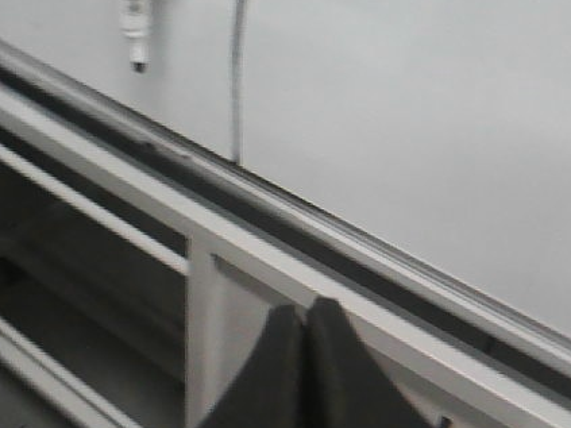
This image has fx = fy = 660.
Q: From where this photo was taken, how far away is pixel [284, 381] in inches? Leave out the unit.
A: 3
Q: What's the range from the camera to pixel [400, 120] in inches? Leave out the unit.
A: 11
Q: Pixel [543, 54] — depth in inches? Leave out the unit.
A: 9
